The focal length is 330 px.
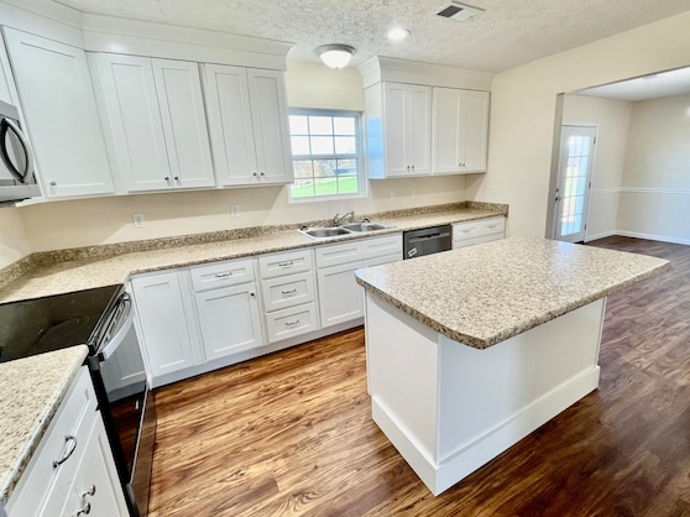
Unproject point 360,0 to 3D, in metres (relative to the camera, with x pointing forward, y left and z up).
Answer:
(1.93, -0.10, 1.58)

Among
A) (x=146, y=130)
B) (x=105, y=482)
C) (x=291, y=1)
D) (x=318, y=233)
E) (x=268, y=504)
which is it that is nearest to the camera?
(x=105, y=482)

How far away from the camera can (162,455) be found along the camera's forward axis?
189cm

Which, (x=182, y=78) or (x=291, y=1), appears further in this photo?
(x=182, y=78)

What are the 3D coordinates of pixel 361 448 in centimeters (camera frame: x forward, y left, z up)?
(182, -10, -103)

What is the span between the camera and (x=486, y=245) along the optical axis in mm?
2192

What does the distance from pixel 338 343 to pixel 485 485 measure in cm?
157

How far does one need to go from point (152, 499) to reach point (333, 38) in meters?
3.11

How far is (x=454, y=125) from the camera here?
3500 millimetres

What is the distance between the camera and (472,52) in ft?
9.31

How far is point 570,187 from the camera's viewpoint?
16.8ft

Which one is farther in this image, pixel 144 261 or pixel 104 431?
pixel 144 261

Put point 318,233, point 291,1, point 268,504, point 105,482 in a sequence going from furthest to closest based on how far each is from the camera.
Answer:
point 318,233
point 291,1
point 268,504
point 105,482

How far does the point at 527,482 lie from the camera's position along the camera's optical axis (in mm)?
1549

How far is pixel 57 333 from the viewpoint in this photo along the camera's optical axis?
4.52 ft

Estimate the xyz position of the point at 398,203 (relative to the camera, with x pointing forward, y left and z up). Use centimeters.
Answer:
(378, -65, 66)

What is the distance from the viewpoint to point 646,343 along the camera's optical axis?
2543 millimetres

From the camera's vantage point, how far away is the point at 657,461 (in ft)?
5.17

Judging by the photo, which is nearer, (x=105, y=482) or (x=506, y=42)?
(x=105, y=482)

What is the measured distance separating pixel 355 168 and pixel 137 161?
1973 mm

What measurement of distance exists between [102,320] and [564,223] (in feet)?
20.0

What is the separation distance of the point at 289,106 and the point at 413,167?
1379mm

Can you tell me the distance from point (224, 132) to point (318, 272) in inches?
52.1
